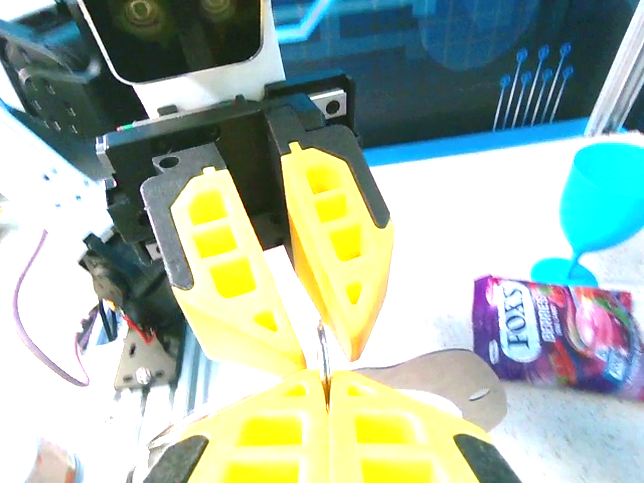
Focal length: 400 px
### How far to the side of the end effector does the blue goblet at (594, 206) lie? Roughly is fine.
The side offset from the fingertips to the blue goblet at (594, 206) works out to 10 inches right.

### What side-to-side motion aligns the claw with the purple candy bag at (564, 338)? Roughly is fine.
The lateral offset of the purple candy bag at (564, 338) from the gripper fingertips is 9 inches right.

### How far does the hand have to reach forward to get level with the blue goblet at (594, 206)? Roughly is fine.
The approach-axis offset between the TCP and the blue goblet at (594, 206) is 10 inches.

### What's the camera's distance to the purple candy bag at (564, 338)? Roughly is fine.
The purple candy bag at (564, 338) has a depth from the camera of 15 inches.

